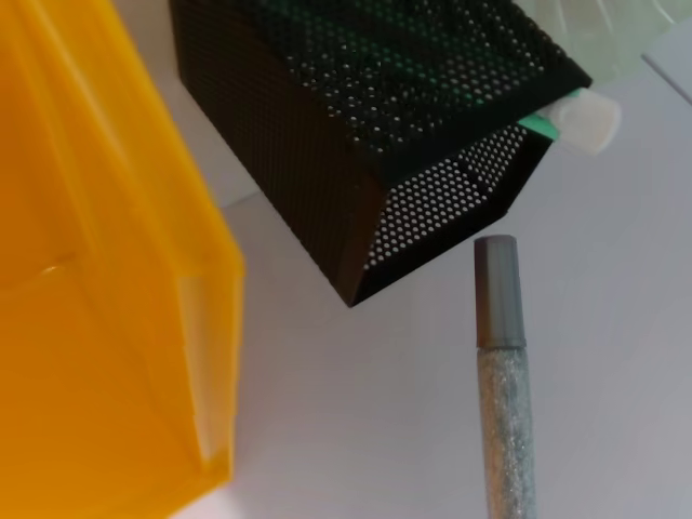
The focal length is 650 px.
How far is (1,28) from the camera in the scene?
0.124 metres

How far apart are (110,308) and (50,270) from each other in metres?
0.046

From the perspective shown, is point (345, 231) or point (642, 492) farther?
point (642, 492)

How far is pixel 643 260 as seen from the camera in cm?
35.5

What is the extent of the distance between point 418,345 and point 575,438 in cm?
8.2

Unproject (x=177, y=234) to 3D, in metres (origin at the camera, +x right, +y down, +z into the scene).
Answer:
(-0.028, -0.004, 0.105)

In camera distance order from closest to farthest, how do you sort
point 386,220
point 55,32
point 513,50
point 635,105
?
point 55,32 → point 513,50 → point 386,220 → point 635,105

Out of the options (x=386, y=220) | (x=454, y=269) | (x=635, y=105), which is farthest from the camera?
(x=635, y=105)

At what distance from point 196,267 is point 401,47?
0.094 meters

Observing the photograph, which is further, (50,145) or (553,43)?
(553,43)

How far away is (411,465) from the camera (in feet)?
0.948

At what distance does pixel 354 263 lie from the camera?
0.615 ft

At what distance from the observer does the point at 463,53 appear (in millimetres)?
173

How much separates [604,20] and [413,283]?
172mm

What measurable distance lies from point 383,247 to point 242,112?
6.4cm

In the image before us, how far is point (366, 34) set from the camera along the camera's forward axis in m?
0.172

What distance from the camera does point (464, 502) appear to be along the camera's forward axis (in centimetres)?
28.4

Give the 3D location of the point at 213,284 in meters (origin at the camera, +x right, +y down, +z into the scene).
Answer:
(-0.024, 0.004, 0.112)

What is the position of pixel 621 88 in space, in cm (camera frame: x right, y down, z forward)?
(16.9, -10.9, 41.6)

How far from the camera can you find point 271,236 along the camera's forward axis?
336 mm

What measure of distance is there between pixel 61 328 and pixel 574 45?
0.282 metres

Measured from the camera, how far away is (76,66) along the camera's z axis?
10.1cm

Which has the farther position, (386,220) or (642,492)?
(642,492)
